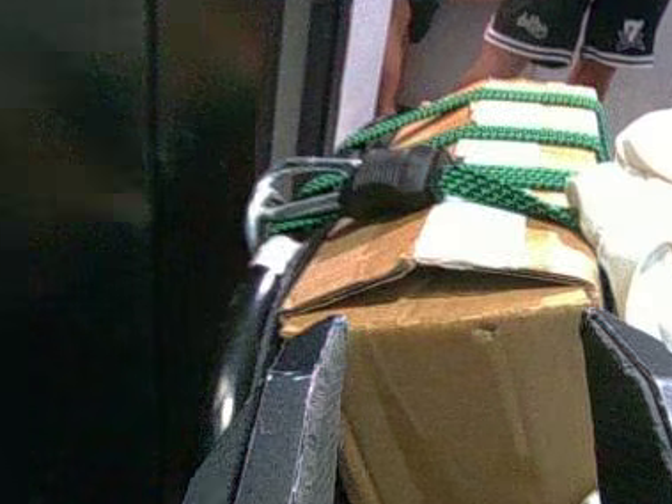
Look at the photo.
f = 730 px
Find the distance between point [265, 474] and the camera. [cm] Close to 7.4 cm.
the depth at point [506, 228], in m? The camera is 0.249 m from point [506, 228].
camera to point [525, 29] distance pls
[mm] The depth is 1180 mm.
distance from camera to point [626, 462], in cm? The depth is 8.5 cm.
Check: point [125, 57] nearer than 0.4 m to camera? Yes
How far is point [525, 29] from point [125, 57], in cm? About 104.9 cm apart.
